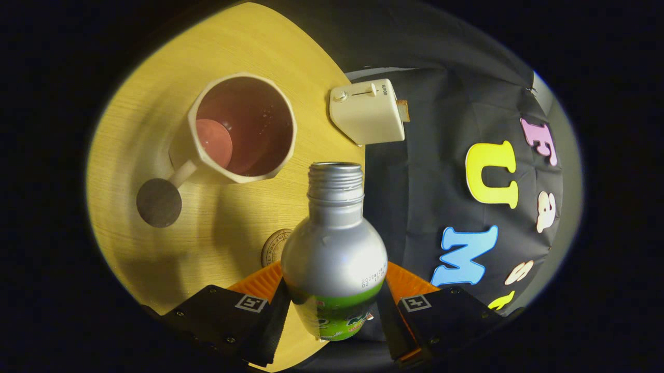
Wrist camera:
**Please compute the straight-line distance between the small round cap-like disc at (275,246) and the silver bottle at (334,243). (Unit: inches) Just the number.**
7.9

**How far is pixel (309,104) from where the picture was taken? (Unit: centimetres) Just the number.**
34.3

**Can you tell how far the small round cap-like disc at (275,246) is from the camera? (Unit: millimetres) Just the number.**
246

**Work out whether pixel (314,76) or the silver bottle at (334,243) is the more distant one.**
pixel (314,76)

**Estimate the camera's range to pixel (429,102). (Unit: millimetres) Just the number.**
625

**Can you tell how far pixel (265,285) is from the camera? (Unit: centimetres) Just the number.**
9.0

